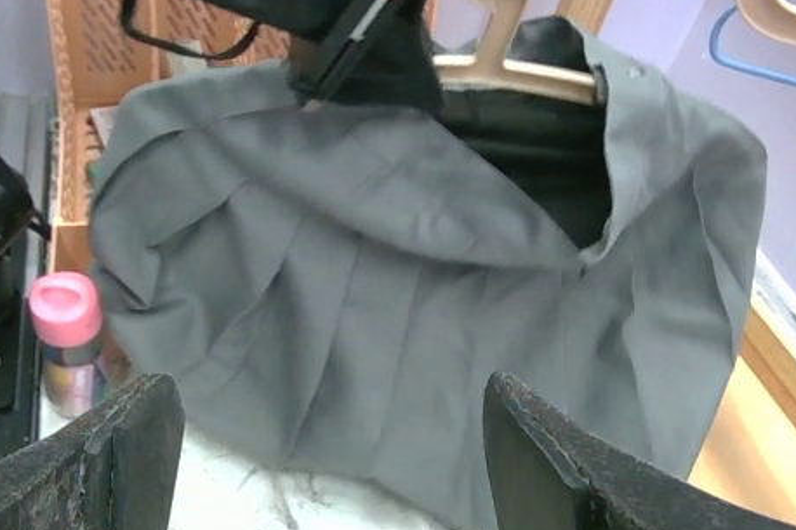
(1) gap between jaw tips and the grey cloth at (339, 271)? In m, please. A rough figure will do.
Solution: about 0.35 meters
